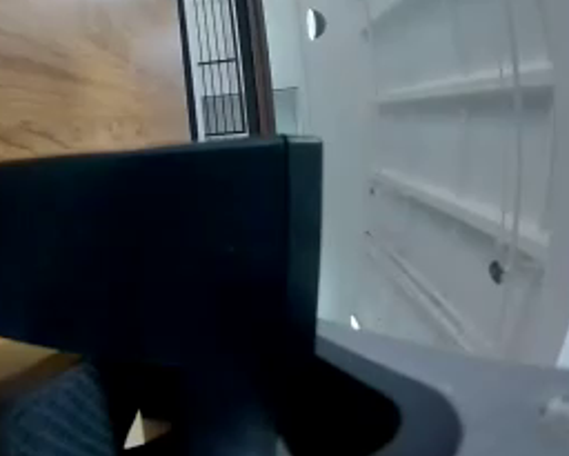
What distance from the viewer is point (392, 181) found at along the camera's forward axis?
5632 mm

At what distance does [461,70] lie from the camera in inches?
147.98

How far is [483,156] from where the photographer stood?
377.8 centimetres

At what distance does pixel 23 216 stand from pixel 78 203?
1.4 cm

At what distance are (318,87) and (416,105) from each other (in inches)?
64.13

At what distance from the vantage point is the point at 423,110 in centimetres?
474.7

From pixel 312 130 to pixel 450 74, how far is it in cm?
243.3

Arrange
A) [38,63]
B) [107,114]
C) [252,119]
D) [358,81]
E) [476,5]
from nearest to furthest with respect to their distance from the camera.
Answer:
[38,63], [107,114], [252,119], [476,5], [358,81]

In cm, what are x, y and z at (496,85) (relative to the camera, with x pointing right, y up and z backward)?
(227.4, 132.1, -320.2)

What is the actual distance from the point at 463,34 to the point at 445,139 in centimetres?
137.5

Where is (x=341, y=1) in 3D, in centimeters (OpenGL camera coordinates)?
(114.3, 365.9, -490.6)

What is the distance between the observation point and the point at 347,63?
17.648 ft

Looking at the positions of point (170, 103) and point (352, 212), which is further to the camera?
point (352, 212)

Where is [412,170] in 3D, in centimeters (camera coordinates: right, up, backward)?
(200.3, 83.1, -529.4)

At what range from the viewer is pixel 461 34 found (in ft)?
11.48

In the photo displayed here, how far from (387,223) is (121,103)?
5891 millimetres

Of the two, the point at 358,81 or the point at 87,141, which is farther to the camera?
the point at 358,81

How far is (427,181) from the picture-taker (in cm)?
495.7

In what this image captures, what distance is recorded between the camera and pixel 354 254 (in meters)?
6.62

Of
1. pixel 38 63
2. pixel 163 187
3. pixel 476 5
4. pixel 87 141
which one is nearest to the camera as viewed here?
pixel 163 187

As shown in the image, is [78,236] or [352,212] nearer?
[78,236]

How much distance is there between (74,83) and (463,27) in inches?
174.52

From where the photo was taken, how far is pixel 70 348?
0.07m
